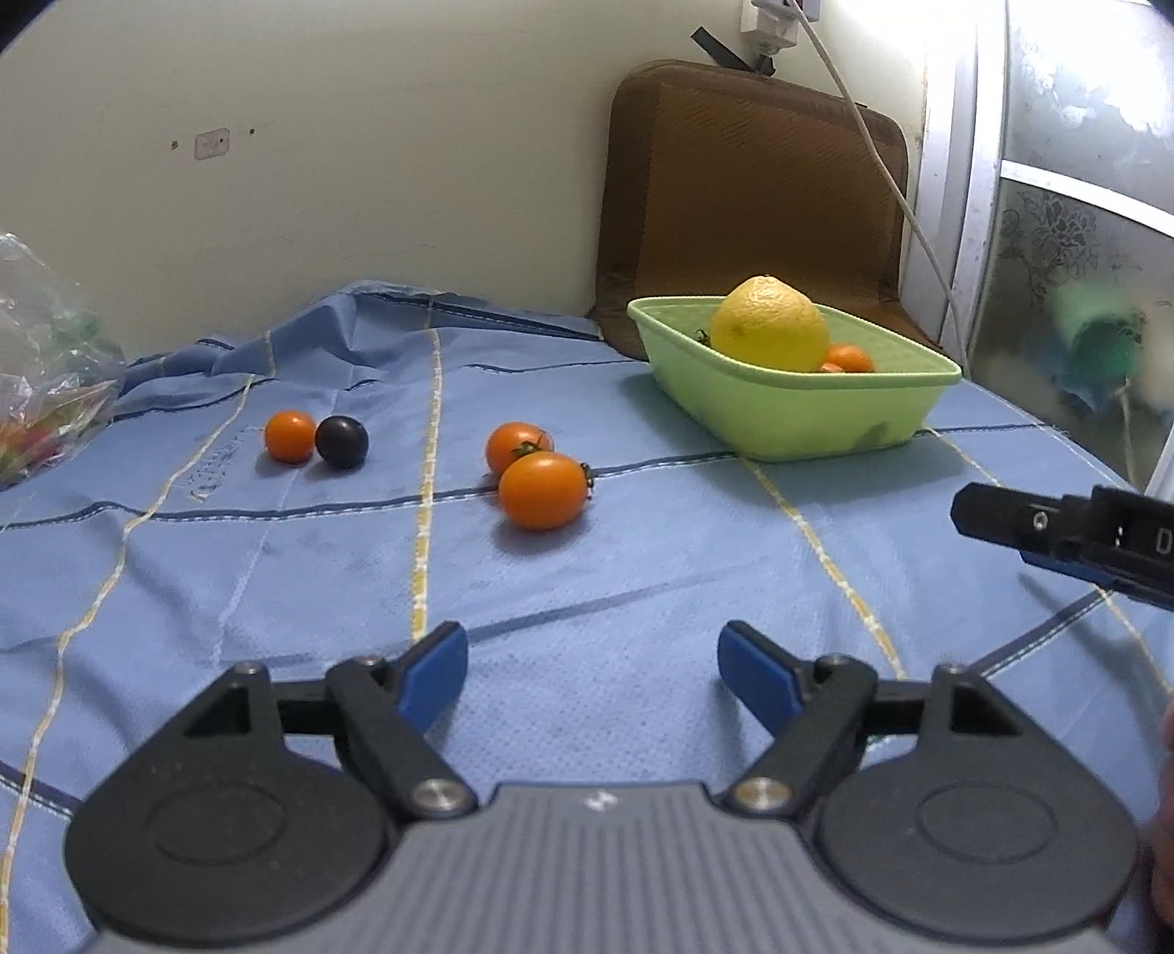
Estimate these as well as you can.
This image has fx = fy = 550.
After rotating the image 180 degrees, is the small orange tomato at 544,492 on the right or left of the large yellow citrus at 768,326?
right
As a shutter curtain closes across the frame starting from the left, which is hidden last, the large yellow citrus at 768,326 or the dark round fruit at 340,439?
the large yellow citrus
